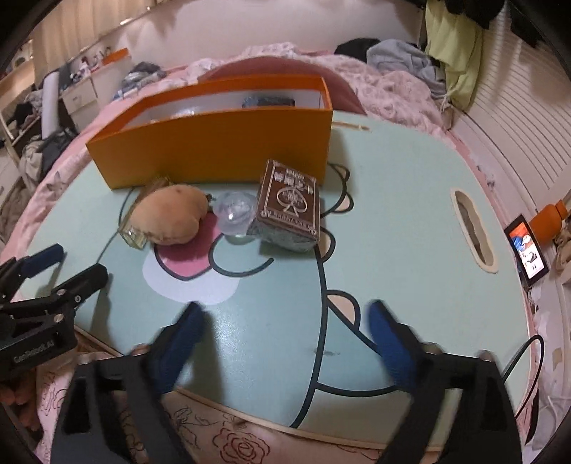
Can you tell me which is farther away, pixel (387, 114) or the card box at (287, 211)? pixel (387, 114)
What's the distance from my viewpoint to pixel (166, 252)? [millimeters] 141 mm
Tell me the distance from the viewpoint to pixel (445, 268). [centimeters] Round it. 13 cm
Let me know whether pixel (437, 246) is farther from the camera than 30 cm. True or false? false
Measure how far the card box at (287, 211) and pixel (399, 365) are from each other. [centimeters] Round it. 10 cm
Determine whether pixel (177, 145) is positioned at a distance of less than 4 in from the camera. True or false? false
